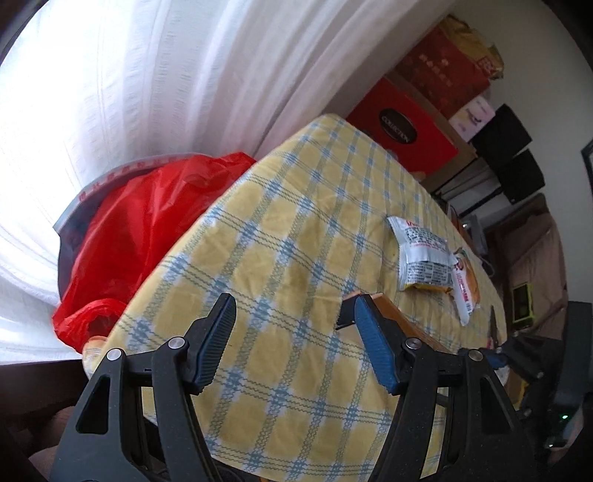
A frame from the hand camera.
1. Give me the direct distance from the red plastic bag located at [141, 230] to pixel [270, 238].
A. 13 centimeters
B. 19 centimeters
B
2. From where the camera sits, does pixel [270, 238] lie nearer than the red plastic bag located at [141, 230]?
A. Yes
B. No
A
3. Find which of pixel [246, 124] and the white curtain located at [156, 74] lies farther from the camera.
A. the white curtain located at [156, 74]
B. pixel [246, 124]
B
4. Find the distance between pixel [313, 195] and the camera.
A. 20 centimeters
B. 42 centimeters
A
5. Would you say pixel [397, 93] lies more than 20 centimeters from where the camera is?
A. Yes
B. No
A
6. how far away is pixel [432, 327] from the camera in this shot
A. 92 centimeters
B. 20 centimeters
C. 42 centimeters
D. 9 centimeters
B
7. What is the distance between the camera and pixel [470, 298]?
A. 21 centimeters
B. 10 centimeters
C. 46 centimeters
A
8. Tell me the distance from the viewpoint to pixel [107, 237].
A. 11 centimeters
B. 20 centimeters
B
